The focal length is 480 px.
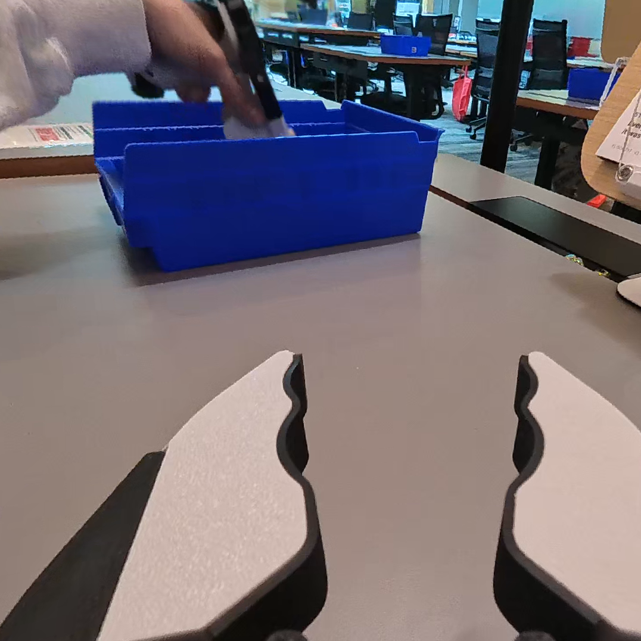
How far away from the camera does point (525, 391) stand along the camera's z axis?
109 millimetres

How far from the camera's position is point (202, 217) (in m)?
0.431

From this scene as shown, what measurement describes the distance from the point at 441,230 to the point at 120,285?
12.66 inches

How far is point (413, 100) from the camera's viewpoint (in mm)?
3456

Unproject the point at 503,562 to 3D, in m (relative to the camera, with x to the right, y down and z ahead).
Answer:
(0.028, 0.037, 0.066)

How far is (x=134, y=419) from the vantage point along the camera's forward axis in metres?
0.279

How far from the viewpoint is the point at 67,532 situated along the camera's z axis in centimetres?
21.6

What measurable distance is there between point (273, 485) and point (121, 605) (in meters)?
0.027

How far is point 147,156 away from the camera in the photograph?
0.394 metres

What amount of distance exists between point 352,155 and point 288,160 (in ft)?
0.195

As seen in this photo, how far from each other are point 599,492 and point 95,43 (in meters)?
0.468

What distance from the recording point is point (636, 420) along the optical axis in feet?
0.821

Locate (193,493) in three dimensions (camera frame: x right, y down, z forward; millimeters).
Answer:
(-21, 30, 84)

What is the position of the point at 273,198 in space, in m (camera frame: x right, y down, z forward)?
(-0.034, -0.101, 0.445)

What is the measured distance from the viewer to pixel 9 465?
0.832 feet

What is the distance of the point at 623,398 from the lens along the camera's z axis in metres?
0.269
